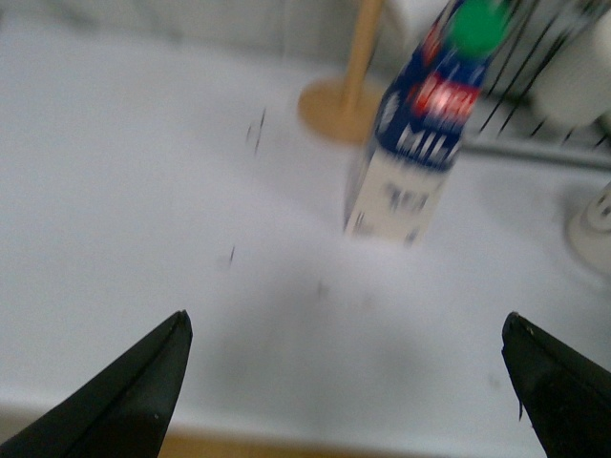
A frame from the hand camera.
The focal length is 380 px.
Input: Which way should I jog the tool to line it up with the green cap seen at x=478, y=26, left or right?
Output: Right, I think.
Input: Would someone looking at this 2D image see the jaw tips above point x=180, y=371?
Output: Yes.
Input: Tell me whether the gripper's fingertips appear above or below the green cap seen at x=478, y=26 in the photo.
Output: The gripper's fingertips appear below the green cap seen at x=478, y=26 in the photo.
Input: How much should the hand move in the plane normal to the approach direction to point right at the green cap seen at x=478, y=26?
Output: Shift 0.097 m to the right and 0.064 m up.
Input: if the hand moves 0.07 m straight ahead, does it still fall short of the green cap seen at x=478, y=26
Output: Yes.
